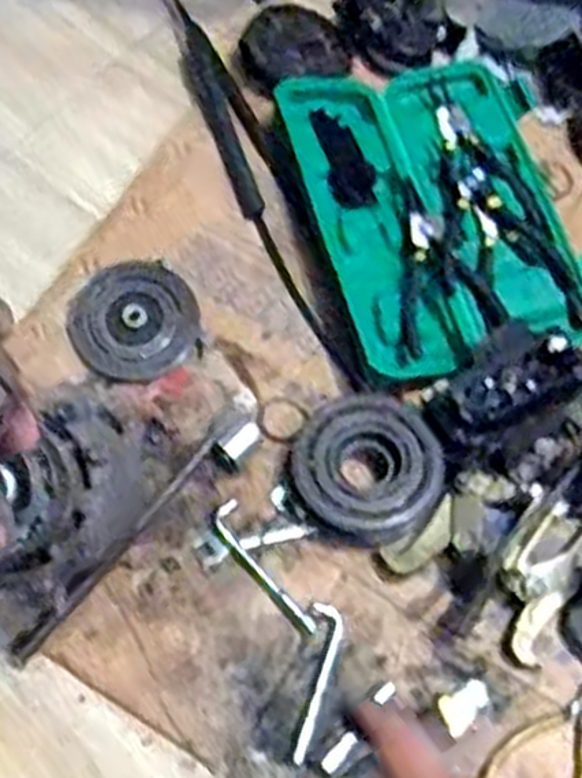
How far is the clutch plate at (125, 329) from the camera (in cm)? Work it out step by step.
Opposite edges: (65, 325), (201, 325)
True span across the view: about 11.1 cm
Apparent span = 201 - 65 = 136 px
Focal length: about 1060 px
Distance = focal length * true span / apparent span = 1060 * 11.1 / 136 = 86.5 cm
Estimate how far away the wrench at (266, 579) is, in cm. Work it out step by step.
Opposite edges: (220, 506), (307, 638)
True span across the view: about 11.8 cm
Apparent span = sqrt((307 - 220)^2 + (638 - 506)^2) = 158 px
Distance = focal length * true span / apparent span = 1060 * 11.8 / 158 = 79.2 cm
